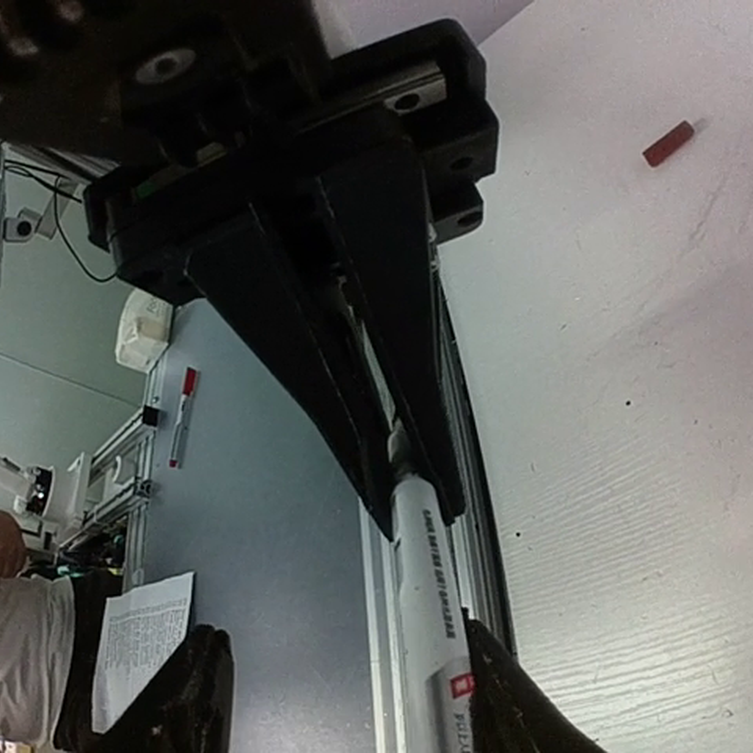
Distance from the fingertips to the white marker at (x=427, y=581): 2.3cm.
